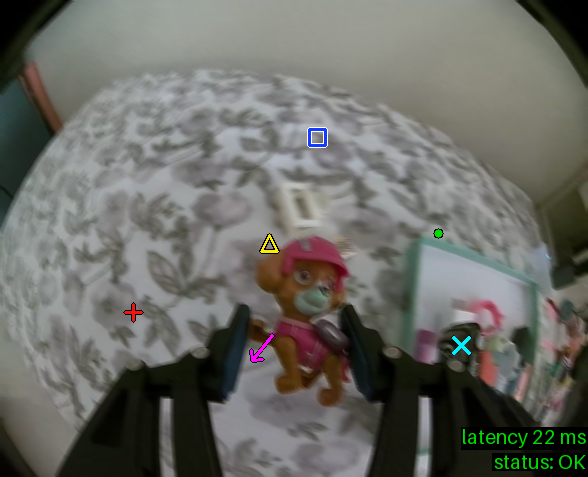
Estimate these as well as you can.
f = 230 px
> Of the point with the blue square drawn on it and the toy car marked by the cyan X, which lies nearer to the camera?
The toy car marked by the cyan X
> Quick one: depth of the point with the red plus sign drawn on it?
Around 0.186 meters
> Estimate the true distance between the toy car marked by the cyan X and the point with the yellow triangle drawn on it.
Around 0.191 meters
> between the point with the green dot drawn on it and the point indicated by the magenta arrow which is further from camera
The point with the green dot drawn on it
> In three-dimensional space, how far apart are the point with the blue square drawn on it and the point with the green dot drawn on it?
Around 0.209 meters
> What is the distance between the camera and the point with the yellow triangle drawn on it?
Around 0.226 meters
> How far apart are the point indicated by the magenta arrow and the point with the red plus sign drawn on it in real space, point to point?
Around 0.134 meters
